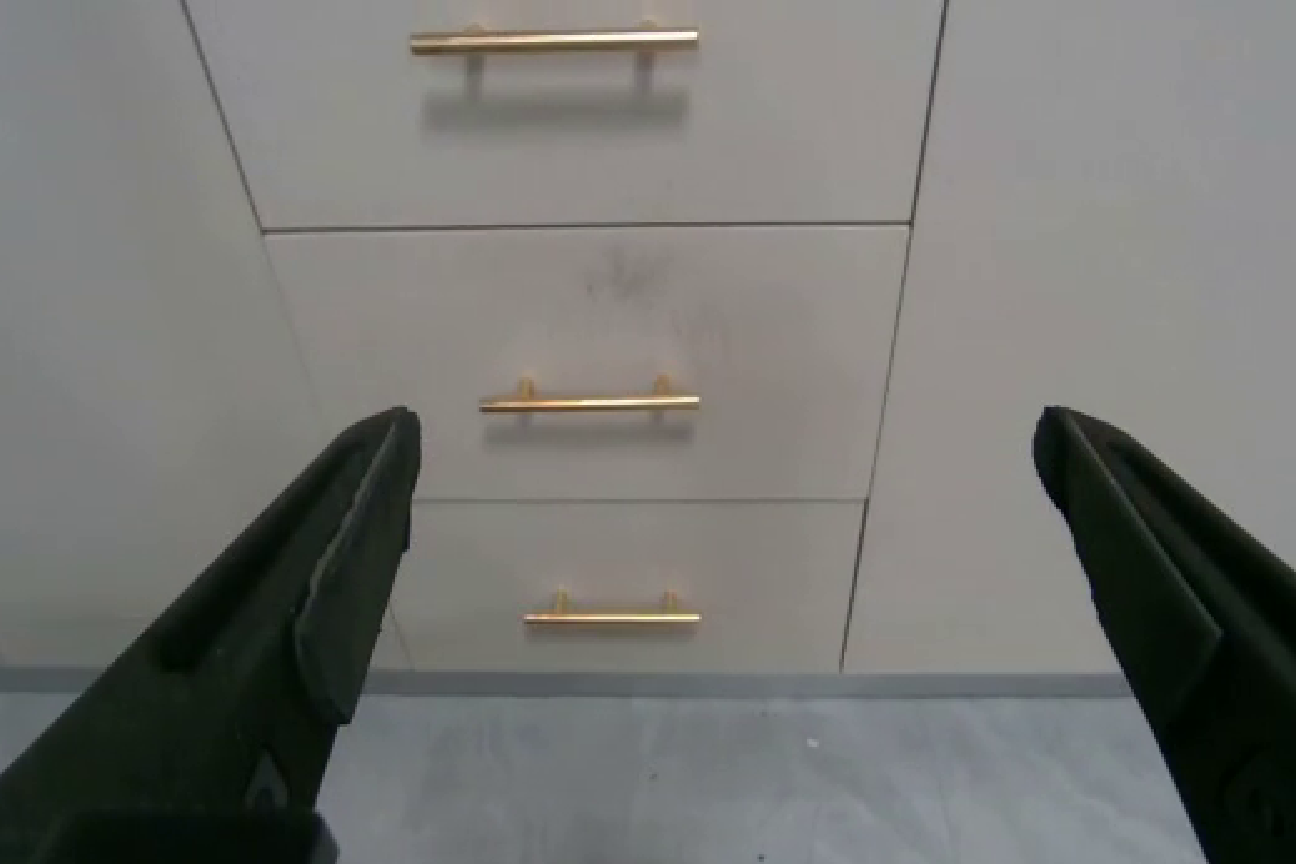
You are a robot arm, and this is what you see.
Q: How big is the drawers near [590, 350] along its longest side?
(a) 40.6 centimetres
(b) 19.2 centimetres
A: a
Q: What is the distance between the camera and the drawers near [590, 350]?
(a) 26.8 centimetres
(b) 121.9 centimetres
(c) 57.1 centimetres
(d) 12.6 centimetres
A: c
